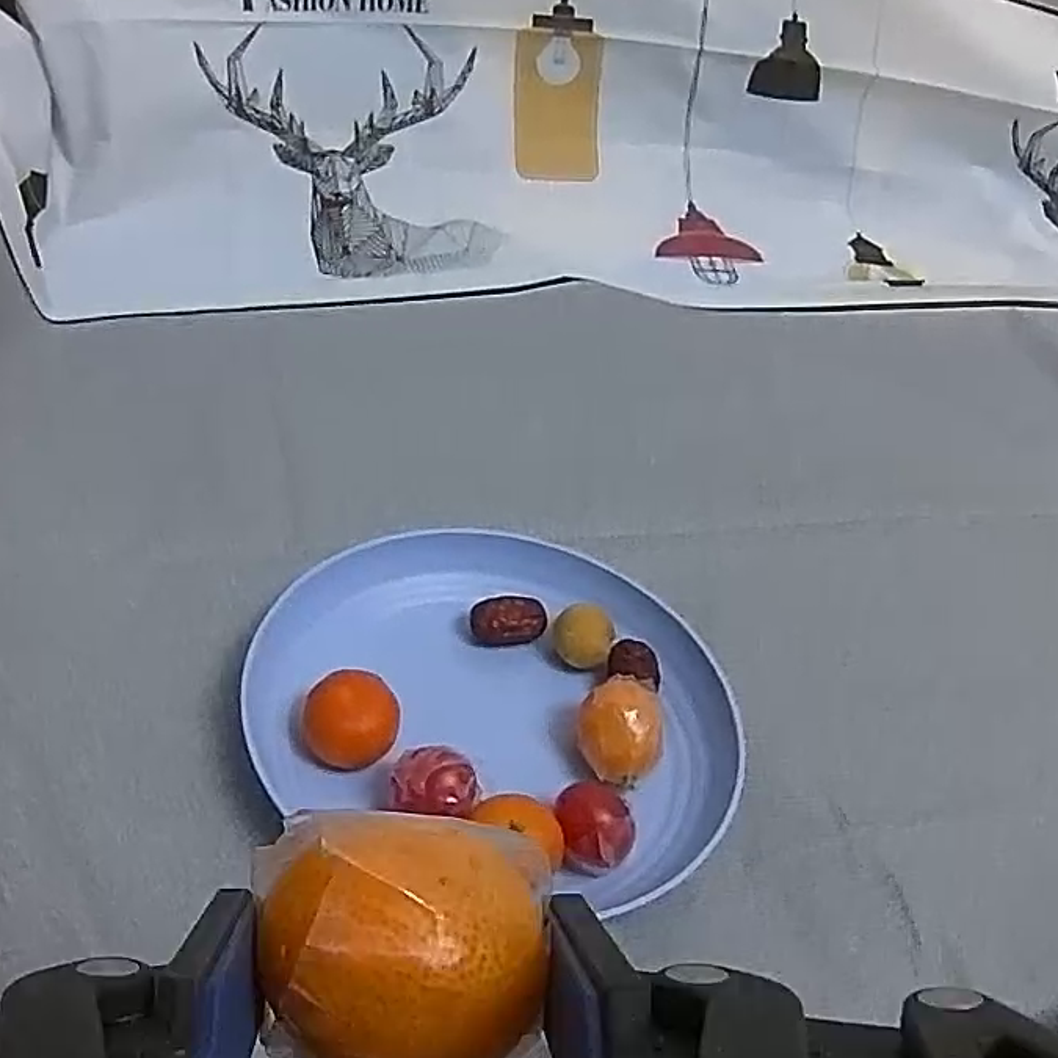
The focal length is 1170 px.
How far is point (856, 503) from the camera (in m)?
0.600
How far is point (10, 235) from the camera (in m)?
0.592
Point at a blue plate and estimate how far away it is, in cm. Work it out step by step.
Location: (384, 605)
Opposite edges: (258, 627), (741, 782)
Apparent size = √((741 - 258)² + (782 - 627)²) = 507 px
Real size ≈ 20.0 cm
Distance = focal length · real size / apparent size = 1170 · 20.0 / 507 = 46.2 cm
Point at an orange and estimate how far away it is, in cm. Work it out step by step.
Location: (350, 712)
Opposite edges: (300, 719), (400, 719)
Apparent size = 400 - 300 = 100 px
Real size ≈ 3.8 cm
Distance = focal length · real size / apparent size = 1170 · 3.8 / 100 = 44.5 cm
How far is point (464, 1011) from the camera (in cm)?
12.0
